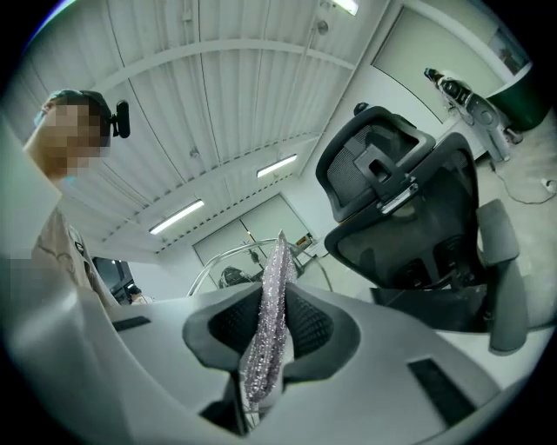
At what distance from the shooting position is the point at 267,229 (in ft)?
14.049

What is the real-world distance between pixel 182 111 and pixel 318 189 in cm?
432.5

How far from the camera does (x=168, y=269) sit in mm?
3174

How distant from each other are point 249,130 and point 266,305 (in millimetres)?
2598

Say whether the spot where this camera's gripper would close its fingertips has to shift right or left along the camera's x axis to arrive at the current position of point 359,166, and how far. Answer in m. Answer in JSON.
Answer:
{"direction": "right", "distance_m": 0.185}

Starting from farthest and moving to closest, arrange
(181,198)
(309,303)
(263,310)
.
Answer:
(181,198)
(263,310)
(309,303)

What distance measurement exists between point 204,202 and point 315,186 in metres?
3.619

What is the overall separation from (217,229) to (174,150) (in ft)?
9.389

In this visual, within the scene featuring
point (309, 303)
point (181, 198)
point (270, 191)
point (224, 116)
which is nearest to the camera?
point (309, 303)

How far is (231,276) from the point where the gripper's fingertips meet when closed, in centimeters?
178.6

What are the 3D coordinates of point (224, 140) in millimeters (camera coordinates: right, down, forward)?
(-868, -1306, 1899)

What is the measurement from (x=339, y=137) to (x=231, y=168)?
250.2 centimetres

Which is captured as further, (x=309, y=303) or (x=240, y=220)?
(x=240, y=220)

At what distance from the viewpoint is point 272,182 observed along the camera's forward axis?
15.039 ft

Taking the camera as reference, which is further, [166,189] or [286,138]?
[286,138]

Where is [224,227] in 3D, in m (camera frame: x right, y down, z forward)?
(-1.656, 0.262, 4.044)

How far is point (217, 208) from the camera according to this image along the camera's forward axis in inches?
141.62

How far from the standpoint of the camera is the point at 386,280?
1.202ft

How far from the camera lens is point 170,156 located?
145.7 centimetres

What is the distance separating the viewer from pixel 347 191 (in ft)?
1.091

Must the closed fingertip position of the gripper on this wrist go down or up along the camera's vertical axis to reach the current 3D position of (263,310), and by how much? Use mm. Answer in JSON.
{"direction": "down", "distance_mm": 19}

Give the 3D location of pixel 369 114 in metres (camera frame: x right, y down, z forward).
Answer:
(0.227, -0.257, 0.229)

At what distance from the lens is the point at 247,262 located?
12.446 ft

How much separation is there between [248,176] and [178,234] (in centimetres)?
261.7

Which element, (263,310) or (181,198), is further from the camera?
(181,198)

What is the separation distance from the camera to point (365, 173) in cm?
23.7

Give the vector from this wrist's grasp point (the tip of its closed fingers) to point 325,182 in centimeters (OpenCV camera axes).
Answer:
(15.8, -16.7, 27.4)
